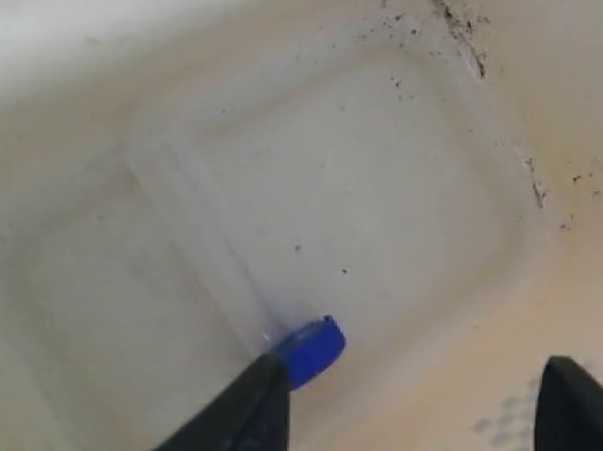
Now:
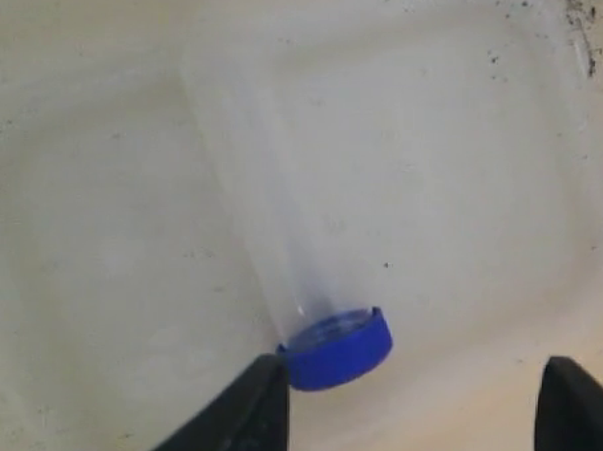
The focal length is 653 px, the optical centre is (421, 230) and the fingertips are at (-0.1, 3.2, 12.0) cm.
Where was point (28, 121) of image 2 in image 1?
[25, 223]
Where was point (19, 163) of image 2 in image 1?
[25, 258]
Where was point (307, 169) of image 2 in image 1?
[258, 210]
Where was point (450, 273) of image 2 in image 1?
[400, 267]
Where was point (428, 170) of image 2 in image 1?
[362, 187]
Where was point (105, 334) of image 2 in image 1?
[123, 381]
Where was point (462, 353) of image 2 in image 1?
[424, 332]
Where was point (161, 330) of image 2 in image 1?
[166, 369]
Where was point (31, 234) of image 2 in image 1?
[47, 311]
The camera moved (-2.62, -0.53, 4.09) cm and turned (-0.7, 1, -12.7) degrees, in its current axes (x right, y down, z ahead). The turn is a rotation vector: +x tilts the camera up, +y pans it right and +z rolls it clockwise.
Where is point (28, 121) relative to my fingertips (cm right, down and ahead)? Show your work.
Same point in image 1: (25, 223)
Lens distortion: small
Corrected for the turn = (25, 223) rotated by (0.7, -1, 12.7) degrees = (21, 126)
Disparity in x = 21 - 28 = -7 px, too small to triangulate
Estimated depth ≈ 18.1 cm
Right of the camera = (x - centre x) · depth / focal length = (28 - 421) · 18.1 / 653 = -10.9 cm
Down from the camera = (y - centre y) · depth / focal length = (121 - 230) · 18.1 / 653 = -3.0 cm
Offset = (right, down, depth) - fingertips = (-10.9, -3.0, 18.1) - (-0.1, 3.2, 12.0) = (-10.8, -6.2, 6.1) cm
Is that point where the fingertips would close? no
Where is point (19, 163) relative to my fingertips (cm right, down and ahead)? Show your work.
Same point in image 1: (25, 258)
Lens distortion: small
Corrected for the turn = (25, 258) rotated by (0.7, -1, 12.7) degrees = (14, 160)
Disparity in x = 14 - 19 = -5 px, too small to triangulate
Estimated depth ≈ 18.1 cm
Right of the camera ≈ -11.0 cm
Down from the camera ≈ -1.8 cm
Offset = (right, down, depth) - fingertips = (-11.0, -1.8, 18.1) - (-0.1, 3.2, 12.0) = (-10.9, -5.0, 6.1) cm
Is that point where the fingertips would close? no
